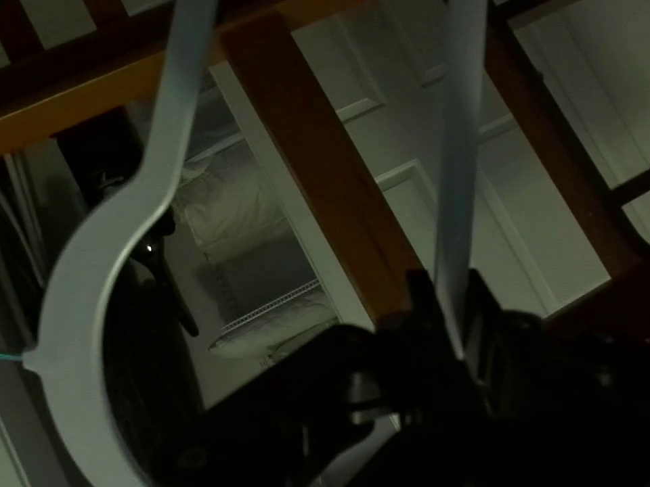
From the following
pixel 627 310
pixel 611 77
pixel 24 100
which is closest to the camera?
pixel 24 100

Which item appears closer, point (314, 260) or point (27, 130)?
point (27, 130)

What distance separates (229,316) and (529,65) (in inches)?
59.65

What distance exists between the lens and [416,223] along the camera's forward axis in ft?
4.410

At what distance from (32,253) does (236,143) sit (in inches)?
29.14

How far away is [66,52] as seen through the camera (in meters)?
0.519

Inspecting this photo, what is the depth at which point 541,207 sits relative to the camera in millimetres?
1345

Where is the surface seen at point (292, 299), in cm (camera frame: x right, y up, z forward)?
(-9.9, -17.3, 152.0)

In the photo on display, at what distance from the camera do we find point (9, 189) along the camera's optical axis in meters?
1.693

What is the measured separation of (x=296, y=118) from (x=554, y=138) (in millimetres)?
322

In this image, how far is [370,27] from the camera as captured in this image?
1371mm

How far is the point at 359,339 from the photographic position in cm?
11.8

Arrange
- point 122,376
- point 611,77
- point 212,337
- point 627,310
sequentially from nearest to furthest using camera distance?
point 627,310 → point 611,77 → point 122,376 → point 212,337

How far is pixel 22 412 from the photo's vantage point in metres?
1.268

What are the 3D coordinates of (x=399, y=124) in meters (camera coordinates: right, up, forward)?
(0.207, 0.328, 1.362)

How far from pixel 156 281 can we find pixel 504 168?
127.6cm

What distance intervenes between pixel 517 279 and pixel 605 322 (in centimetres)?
78.8

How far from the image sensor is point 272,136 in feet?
1.825

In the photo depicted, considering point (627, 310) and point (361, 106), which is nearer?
point (627, 310)

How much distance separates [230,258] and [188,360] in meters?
0.405

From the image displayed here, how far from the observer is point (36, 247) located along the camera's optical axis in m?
1.659

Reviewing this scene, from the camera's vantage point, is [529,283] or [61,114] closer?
[61,114]

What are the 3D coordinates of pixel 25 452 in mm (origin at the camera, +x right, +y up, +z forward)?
(-693, -487, 1188)
